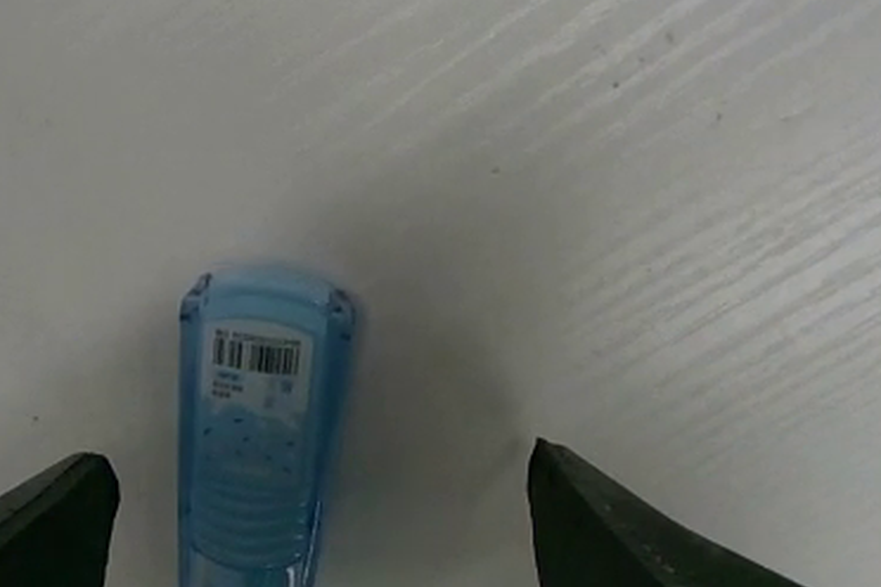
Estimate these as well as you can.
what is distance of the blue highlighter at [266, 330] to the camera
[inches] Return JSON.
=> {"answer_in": 5.5}
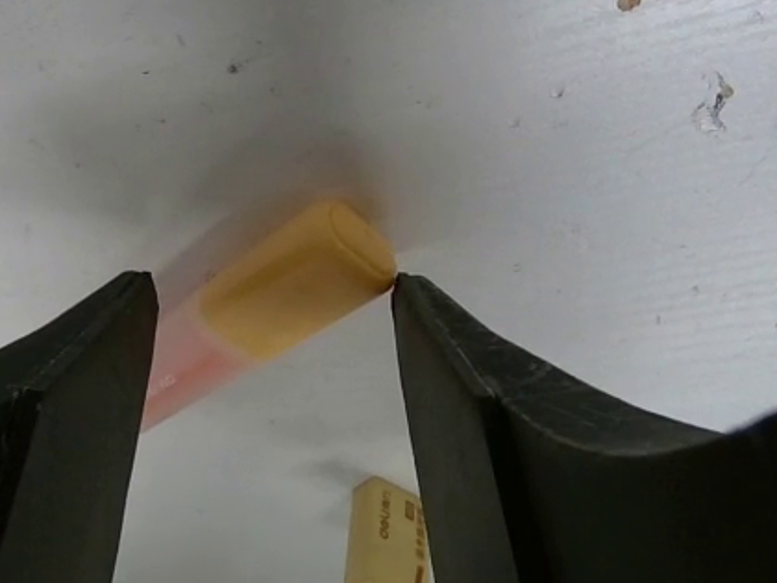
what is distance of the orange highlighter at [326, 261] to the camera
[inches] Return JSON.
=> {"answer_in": 5.5}
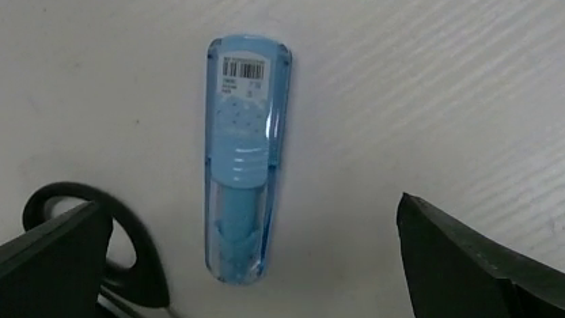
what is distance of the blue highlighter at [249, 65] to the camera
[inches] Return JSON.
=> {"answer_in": 6.6}
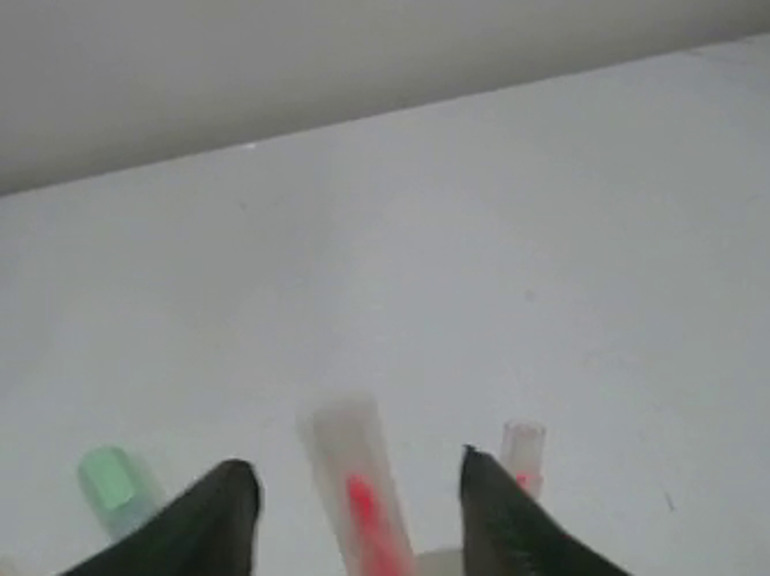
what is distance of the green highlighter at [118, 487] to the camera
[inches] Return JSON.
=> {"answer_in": 15.6}
